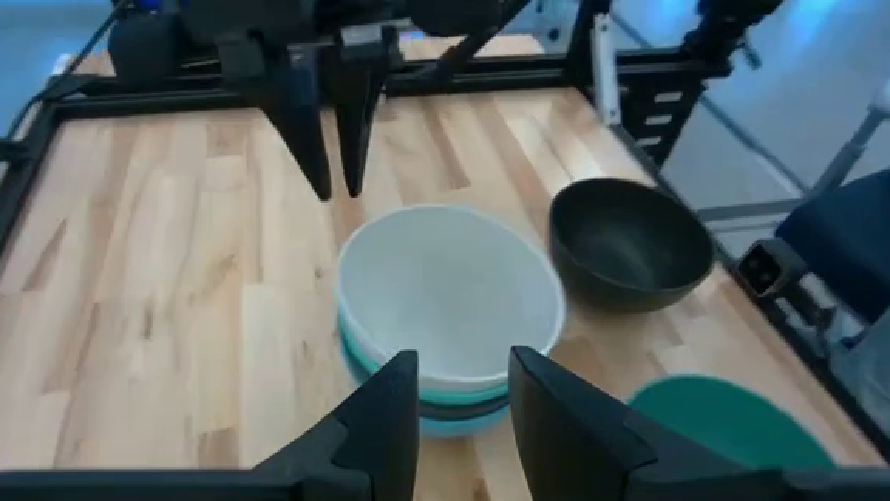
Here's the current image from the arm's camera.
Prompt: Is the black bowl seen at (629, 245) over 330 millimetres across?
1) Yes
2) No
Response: 2

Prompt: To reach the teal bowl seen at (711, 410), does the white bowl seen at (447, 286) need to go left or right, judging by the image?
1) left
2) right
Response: 2

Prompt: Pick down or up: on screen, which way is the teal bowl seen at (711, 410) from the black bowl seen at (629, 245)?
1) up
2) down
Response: 2

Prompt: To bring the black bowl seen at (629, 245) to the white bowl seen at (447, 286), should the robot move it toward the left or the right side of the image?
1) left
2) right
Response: 1

